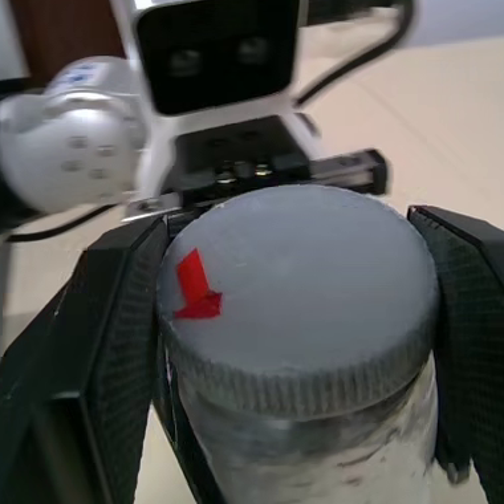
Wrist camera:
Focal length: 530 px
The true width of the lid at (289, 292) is 4.4 cm.
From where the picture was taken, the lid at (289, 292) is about 8.3 cm away.
